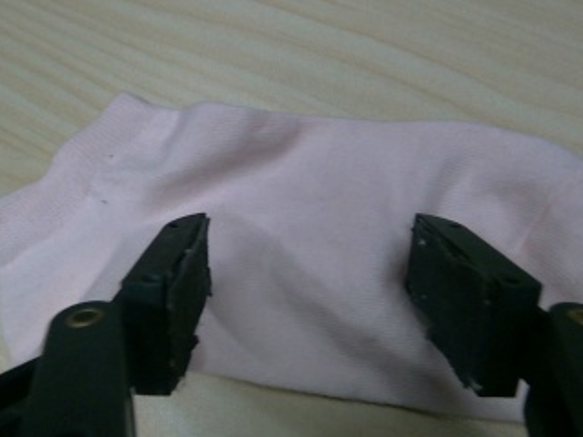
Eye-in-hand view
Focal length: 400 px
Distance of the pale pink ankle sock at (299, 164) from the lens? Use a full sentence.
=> Looking through the camera, the pale pink ankle sock at (299, 164) is about 5.0 in away.
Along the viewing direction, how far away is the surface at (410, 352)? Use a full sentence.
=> Along the camera's viewing axis, the surface at (410, 352) is 4.2 in out.
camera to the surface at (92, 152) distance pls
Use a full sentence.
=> From the lens, the surface at (92, 152) is about 5.3 in away.
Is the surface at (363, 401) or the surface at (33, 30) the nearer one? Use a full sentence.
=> Out of the surface at (363, 401) and the surface at (33, 30), closest to the camera is the surface at (363, 401).
